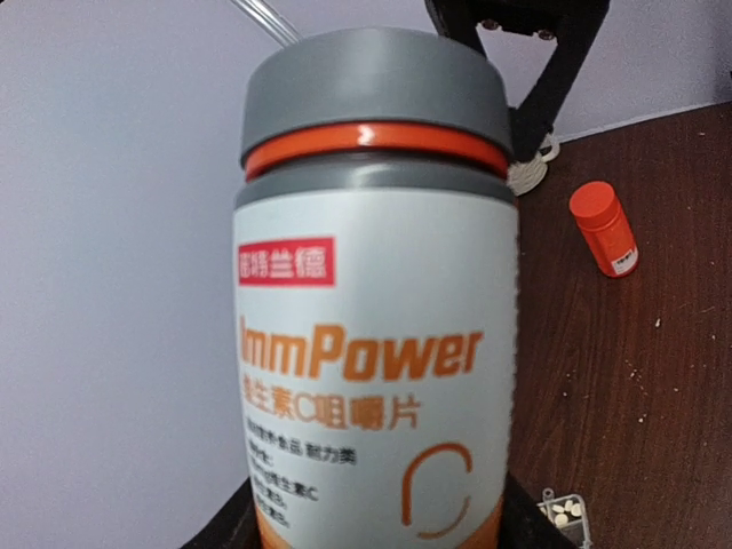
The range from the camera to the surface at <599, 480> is 282mm.
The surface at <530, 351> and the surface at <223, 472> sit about 525mm from each other.
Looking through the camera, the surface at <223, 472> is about 572mm away.
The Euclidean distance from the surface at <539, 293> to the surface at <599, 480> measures 251mm.
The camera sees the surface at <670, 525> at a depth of 210mm.
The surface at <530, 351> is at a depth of 427mm.
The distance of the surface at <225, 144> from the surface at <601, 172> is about 629mm.
